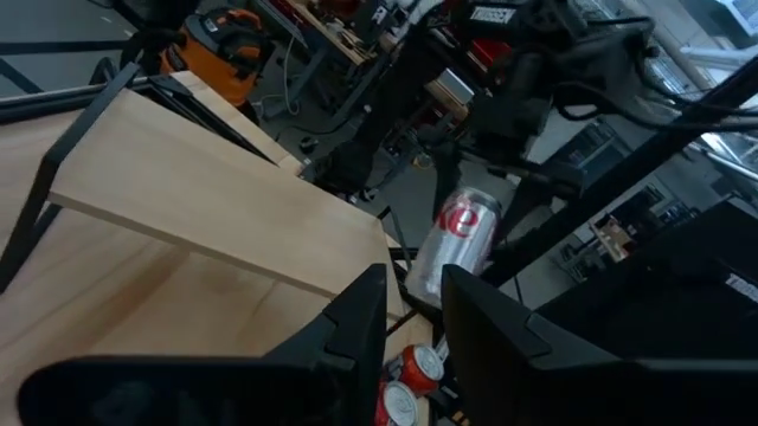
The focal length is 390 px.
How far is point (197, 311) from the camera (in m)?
0.479
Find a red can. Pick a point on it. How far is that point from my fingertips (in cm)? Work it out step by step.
Where the fingertips would meet: pixel (417, 283), depth ≈ 11.0 cm
Red can: pixel (417, 368), depth ≈ 49.9 cm
Forward = object depth - fingertip depth = 49.9 - 11.0 = 38.9 cm
Right of the fingertips ≈ 3.7 cm
Down from the fingertips ≈ 17.9 cm
Total distance = √(forward² + right² + down²) = √(38.9² + 3.7² + 17.9²) = 43.0 cm
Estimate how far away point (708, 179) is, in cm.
433.8
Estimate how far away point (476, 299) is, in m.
0.080
